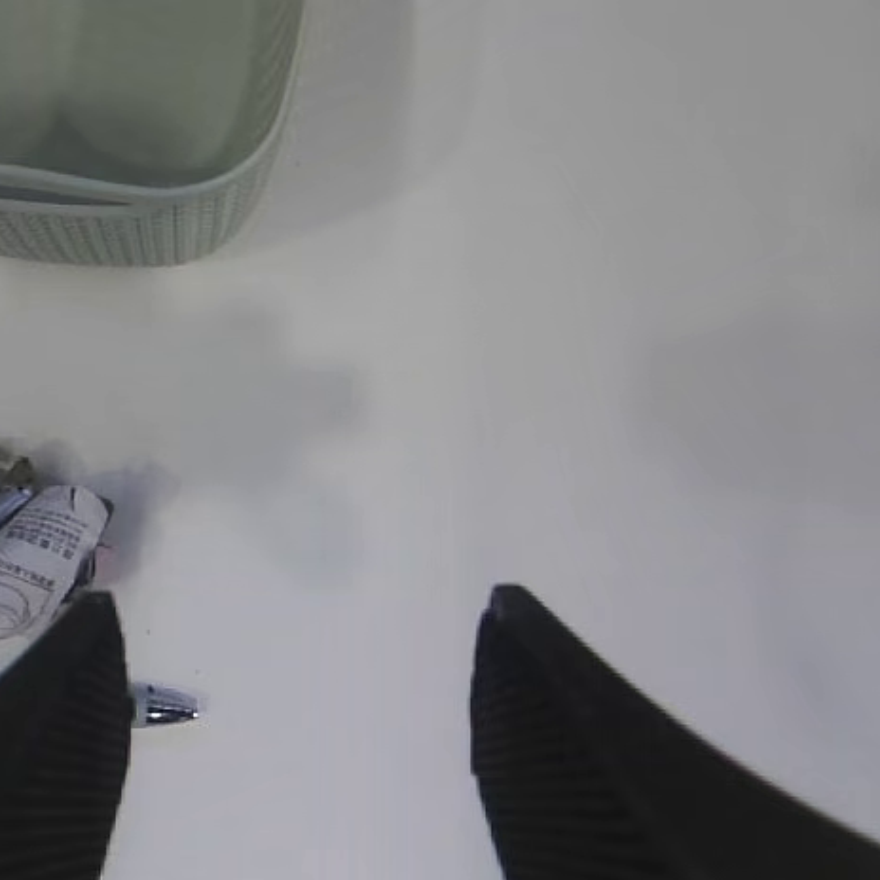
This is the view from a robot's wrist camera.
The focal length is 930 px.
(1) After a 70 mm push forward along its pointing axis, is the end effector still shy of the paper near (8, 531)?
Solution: yes
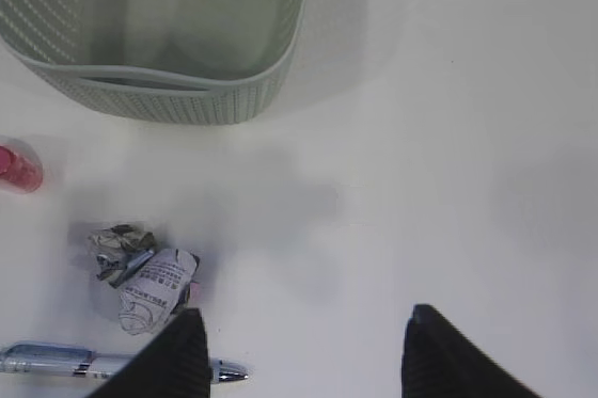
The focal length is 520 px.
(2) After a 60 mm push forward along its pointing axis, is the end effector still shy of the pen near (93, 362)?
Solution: yes
